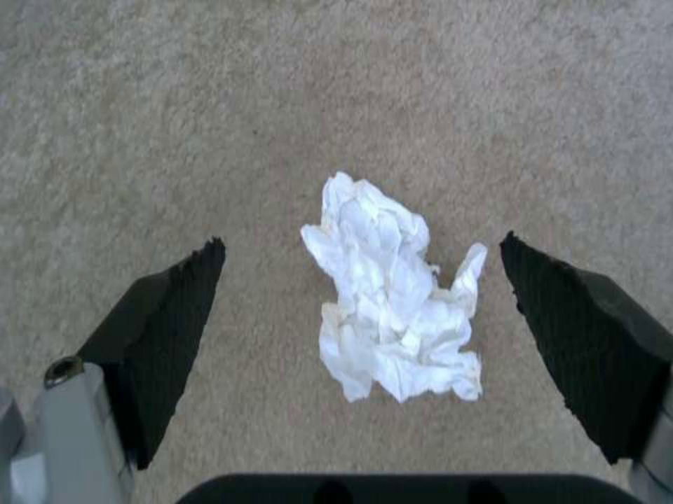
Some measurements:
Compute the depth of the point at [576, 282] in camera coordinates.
0.089 meters
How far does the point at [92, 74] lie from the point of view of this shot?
0.222 meters
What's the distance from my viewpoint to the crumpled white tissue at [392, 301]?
0.160 meters
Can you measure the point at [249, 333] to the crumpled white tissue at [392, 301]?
0.086 meters
